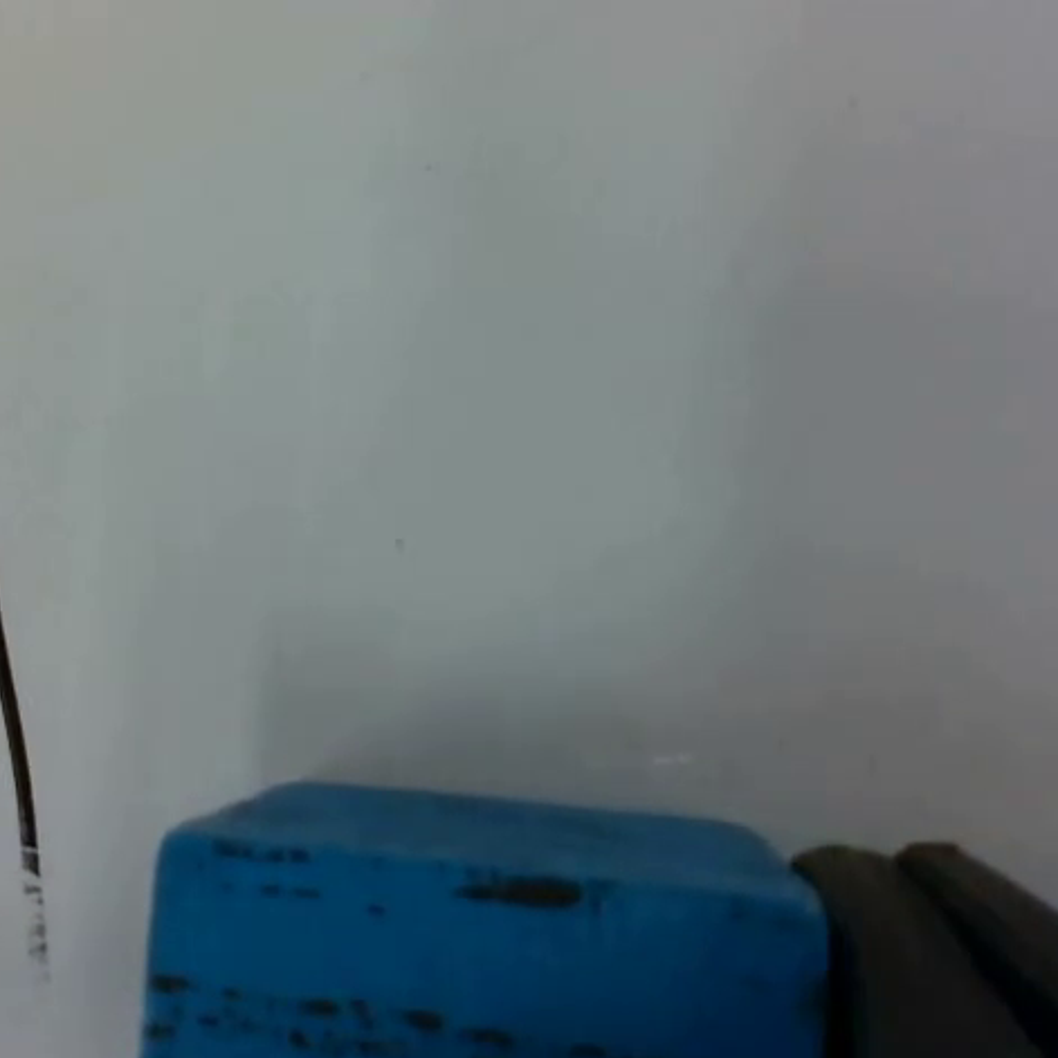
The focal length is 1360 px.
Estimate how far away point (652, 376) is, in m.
0.156
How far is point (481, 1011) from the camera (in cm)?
10.5
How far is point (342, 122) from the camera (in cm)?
16.5
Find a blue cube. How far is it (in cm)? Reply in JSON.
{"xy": [347, 931], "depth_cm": 10.8}
